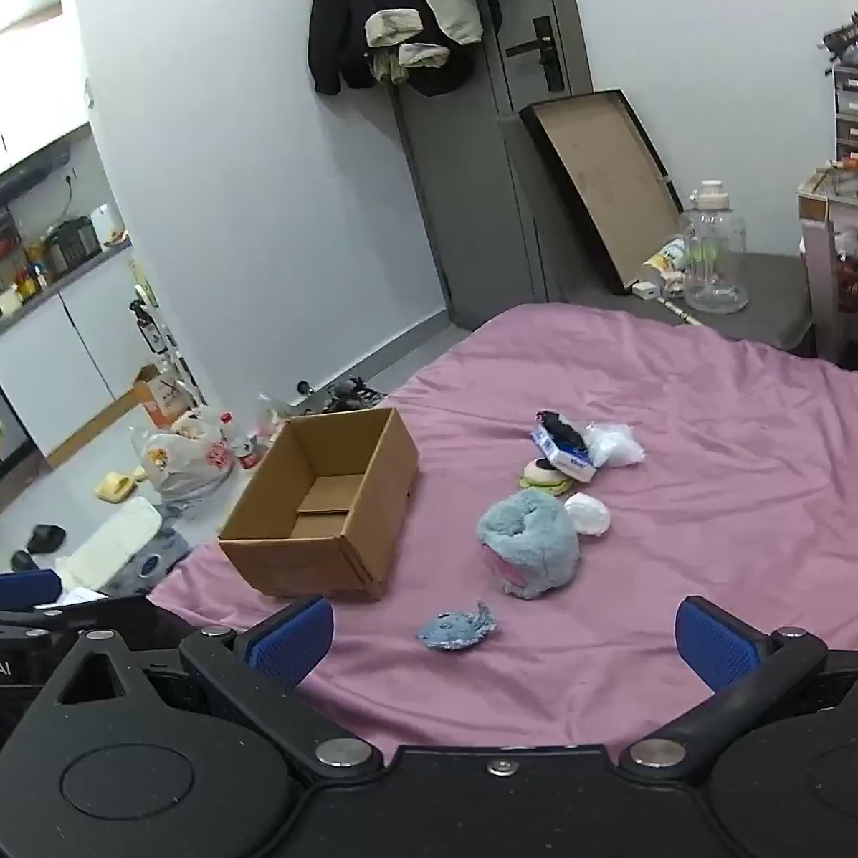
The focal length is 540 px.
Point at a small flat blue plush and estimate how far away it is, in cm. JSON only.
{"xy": [456, 628], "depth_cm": 42.3}
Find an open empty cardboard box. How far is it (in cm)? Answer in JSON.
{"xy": [326, 506], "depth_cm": 61.4}
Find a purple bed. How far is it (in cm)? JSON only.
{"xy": [774, 513], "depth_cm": 45.3}
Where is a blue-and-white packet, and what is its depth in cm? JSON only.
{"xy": [570, 460], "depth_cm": 53.0}
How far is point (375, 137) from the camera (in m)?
1.467
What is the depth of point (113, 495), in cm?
155.2
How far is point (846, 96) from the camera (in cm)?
57.7
